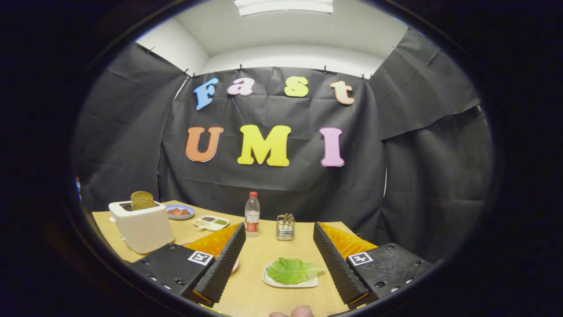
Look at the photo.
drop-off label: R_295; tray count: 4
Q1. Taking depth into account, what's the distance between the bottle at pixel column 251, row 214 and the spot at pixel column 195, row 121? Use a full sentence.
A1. The actual distance between the bottle at pixel column 251, row 214 and the spot at pixel column 195, row 121 is close to 100.8 centimetres.

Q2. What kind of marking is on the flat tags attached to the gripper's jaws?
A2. Each tag has a square black-and-white marker pattern.

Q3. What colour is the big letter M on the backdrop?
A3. The letter M is yellow.

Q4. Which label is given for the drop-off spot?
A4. R_295

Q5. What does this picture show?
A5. A fisheye view from a gripper shows a wooden table with food and kitchen items on it, in front of dark cloth hung with large colourful letters.

